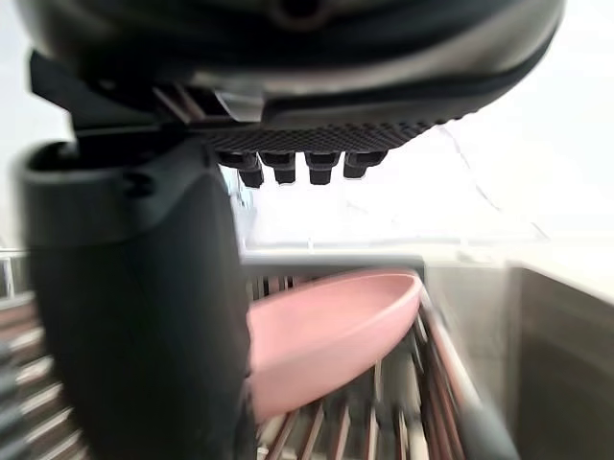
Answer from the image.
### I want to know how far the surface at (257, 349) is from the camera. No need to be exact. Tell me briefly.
It's roughly 6 in from the lens.

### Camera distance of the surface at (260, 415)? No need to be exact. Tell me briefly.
Roughly 3 in from the viewpoint.

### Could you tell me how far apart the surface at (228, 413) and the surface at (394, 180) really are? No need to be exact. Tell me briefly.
Around 15 in, point to point.

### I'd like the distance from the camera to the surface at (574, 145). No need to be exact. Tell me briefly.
Depth: 13 in.

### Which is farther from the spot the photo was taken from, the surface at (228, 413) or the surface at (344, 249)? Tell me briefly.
the surface at (344, 249)

